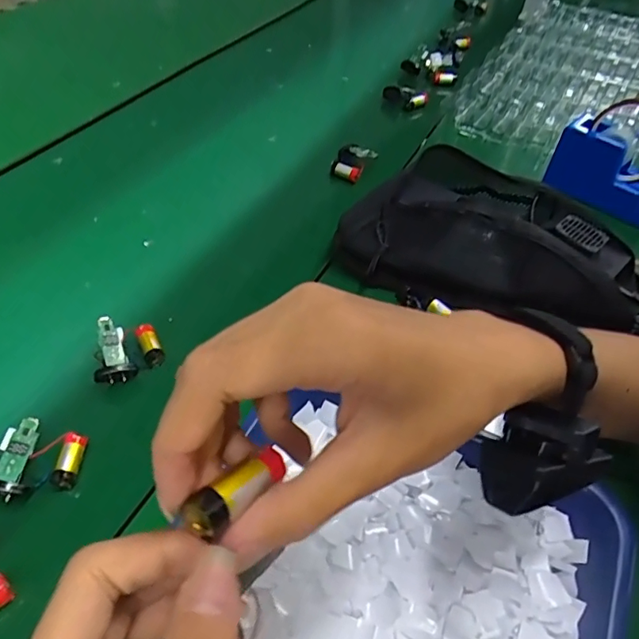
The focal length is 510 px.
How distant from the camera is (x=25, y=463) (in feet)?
1.140

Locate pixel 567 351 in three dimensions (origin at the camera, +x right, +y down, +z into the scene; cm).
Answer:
(11.2, 1.5, 23.0)

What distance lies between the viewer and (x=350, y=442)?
0.170 m

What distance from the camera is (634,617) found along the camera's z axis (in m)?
0.295

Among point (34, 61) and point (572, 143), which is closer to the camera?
point (572, 143)

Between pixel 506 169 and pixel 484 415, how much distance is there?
61.2 centimetres

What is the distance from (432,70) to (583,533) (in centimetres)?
72.5

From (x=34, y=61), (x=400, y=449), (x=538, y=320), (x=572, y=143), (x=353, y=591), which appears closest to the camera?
(x=400, y=449)

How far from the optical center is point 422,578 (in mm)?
292

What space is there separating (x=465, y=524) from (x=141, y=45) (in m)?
0.754

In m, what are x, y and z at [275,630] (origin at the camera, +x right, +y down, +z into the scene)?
(-0.024, 0.168, 0.275)

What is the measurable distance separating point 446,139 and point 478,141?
0.044 m

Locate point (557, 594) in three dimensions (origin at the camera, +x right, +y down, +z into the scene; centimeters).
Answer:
(14.0, 16.2, 30.0)

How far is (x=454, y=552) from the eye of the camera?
1.025 ft

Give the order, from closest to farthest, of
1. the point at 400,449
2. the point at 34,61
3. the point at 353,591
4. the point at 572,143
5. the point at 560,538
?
the point at 400,449
the point at 353,591
the point at 560,538
the point at 572,143
the point at 34,61

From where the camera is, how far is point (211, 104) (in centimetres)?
76.0

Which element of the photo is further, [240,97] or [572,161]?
[240,97]

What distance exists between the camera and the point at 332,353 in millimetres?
150

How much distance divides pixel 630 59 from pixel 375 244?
0.763 metres

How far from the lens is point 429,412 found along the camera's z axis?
16.9 cm

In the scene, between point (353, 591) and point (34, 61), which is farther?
point (34, 61)

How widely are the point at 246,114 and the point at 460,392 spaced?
698mm

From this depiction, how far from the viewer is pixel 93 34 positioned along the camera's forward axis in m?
0.711
